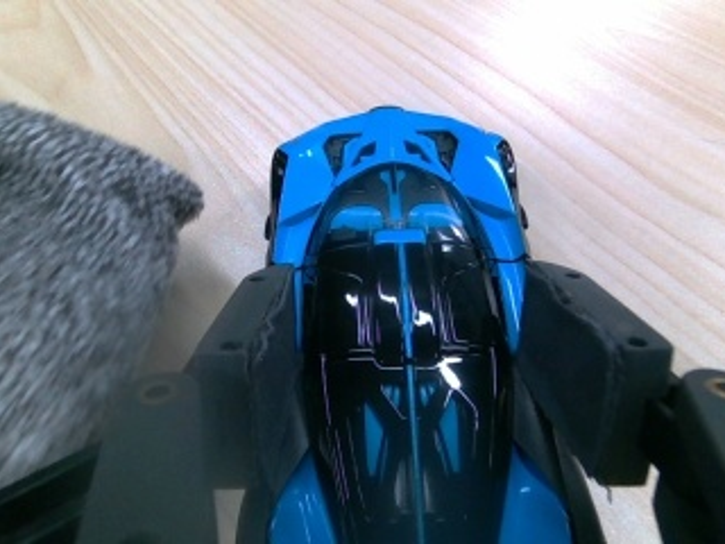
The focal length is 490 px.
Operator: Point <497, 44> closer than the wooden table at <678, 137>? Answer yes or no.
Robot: no
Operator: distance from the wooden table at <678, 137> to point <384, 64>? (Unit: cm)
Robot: 10.7 centimeters
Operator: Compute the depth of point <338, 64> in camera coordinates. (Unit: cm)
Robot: 19.1 centimeters
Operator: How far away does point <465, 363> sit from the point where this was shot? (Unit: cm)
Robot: 9.2 centimeters
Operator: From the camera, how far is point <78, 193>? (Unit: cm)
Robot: 10.9 centimeters
